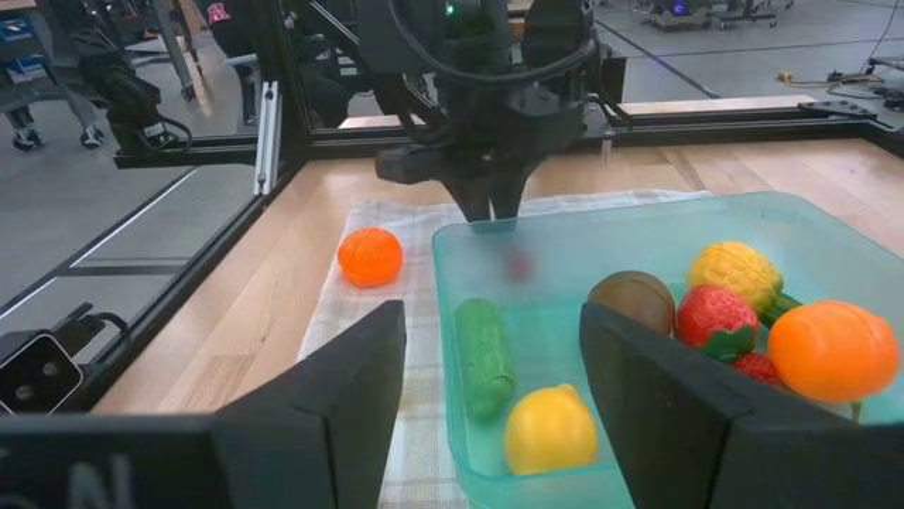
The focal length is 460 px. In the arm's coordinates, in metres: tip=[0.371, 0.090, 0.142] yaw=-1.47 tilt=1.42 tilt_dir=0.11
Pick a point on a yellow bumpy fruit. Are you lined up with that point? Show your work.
Yellow bumpy fruit: pixel (729, 266)
Where the gripper would land if lowered straight down: below the image
Gap right in the image ≈ 0.162 m
Gap up in the image ≈ 0.165 m
Image right, in the arm's axes = (cos(yaw), sin(yaw)) = (cos(-1.47), sin(-1.47)) = (0.101, -0.995)
Image up, in the arm's axes = (-sin(yaw), cos(yaw)) = (0.995, 0.101)
Move = gap right × image right + gap up × image up = 0.162 × (0.101, -0.995) + 0.165 × (0.995, 0.101) = (0.181, -0.145) m
New position = tip + move = (0.371, 0.090) + (0.181, -0.145) = (0.552, -0.055) m
Length of the move = √(0.181² + (-0.145)²) = 0.232 m
Lined up (within 0.02 m)? 0.232 ≥ 0.02, so no
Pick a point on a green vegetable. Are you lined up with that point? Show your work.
Green vegetable: pixel (488, 372)
Where the gripper would land if lowered straight down: below the image
Gap right in the image ≈ 0.001 m
Gap up in the image ≈ 0.104 m
Image right, in the arm's axes = (cos(yaw), sin(yaw)) = (cos(-1.47), sin(-1.47)) = (0.101, -0.995)
Image up, in the arm's axes = (-sin(yaw), cos(yaw)) = (0.995, 0.101)
Move = gap right × image right + gap up × image up = 0.001 × (0.101, -0.995) + 0.104 × (0.995, 0.101) = (0.104, 0.010) m
New position = tip + move = (0.371, 0.090) + (0.104, 0.010) = (0.475, 0.100) m
Length of the move = √(0.104² + 0.010²) = 0.104 m
Lined up (within 0.02 m)? 0.104 ≥ 0.02, so no
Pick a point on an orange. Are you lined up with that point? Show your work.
Orange: pixel (369, 255)
Where the gripper would land if lowered straight down: below the image
Gap right in the image ≈ -0.083 m
Gap up in the image ≈ 0.229 m
Image right, in the arm's axes = (cos(yaw), sin(yaw)) = (cos(-1.47), sin(-1.47)) = (0.101, -0.995)
Image up, in the arm's axes = (-sin(yaw), cos(yaw)) = (0.995, 0.101)
Move = gap right × image right + gap up × image up = -0.083 × (0.101, -0.995) + 0.229 × (0.995, 0.101) = (0.219, 0.106) m
New position = tip + move = (0.371, 0.090) + (0.219, 0.106) = (0.590, 0.196) m
Length of the move = √(0.219² + 0.106²) = 0.243 m
Lined up (within 0.02 m)? 0.243 ≥ 0.02, so no
